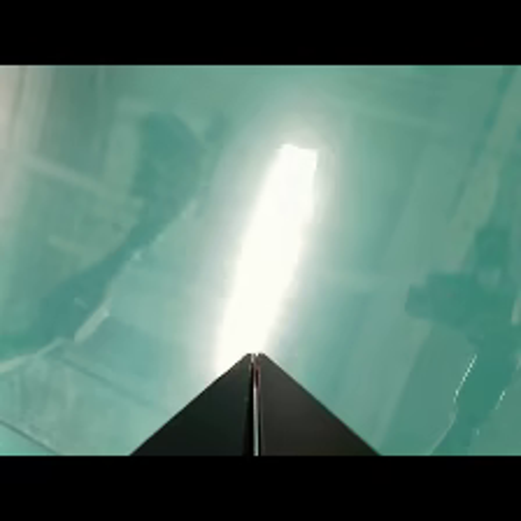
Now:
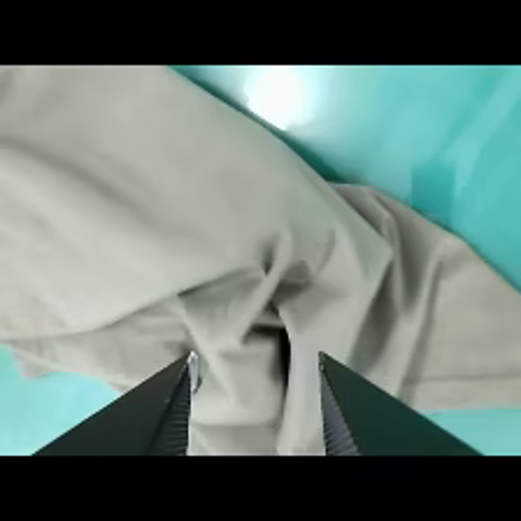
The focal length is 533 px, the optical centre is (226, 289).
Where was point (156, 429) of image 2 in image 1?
on the gripper
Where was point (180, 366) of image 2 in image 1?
on the gripper
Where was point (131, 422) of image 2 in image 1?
on the gripper
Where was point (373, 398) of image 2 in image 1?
on the gripper
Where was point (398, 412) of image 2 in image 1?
on the gripper
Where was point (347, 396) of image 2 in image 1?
on the gripper
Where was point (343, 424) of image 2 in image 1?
on the gripper
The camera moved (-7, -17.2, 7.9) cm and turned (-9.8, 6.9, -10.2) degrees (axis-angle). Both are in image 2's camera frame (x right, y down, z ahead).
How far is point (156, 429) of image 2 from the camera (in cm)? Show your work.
Same point in image 1: it moves with the camera, so can't triangulate
Depth ≈ 12.5 cm
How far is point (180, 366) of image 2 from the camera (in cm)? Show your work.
Same point in image 1: it moves with the camera, so can't triangulate
Depth ≈ 15.7 cm
